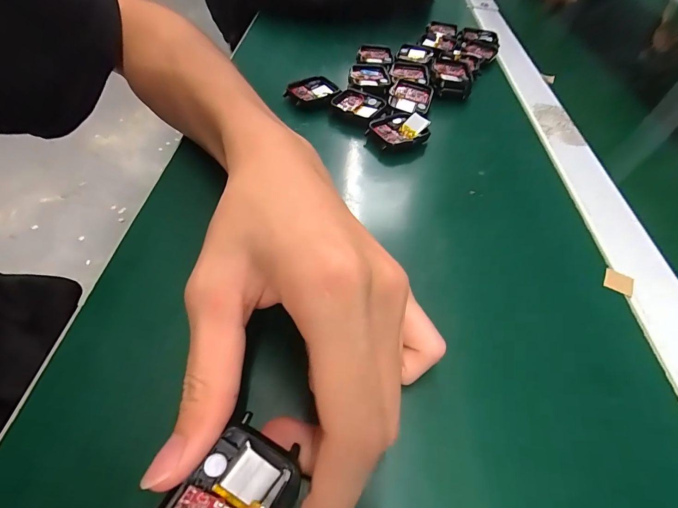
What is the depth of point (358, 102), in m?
0.282
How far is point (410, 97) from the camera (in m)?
0.295
